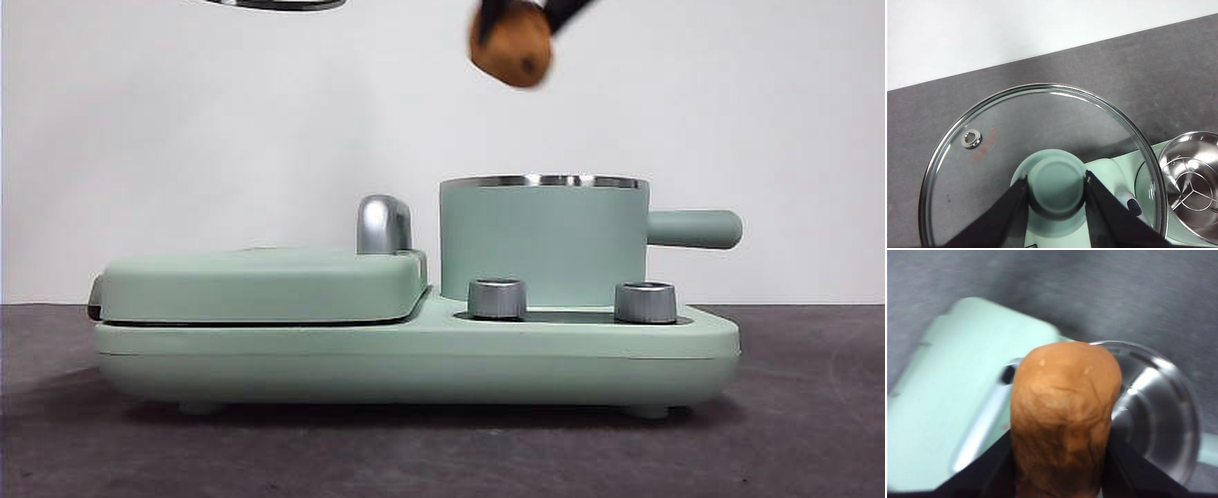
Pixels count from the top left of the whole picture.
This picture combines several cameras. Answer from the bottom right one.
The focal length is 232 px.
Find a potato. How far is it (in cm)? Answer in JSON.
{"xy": [1065, 415], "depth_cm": 7.3}
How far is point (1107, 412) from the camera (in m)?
0.079
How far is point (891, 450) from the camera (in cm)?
27.6
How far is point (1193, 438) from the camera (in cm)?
20.6
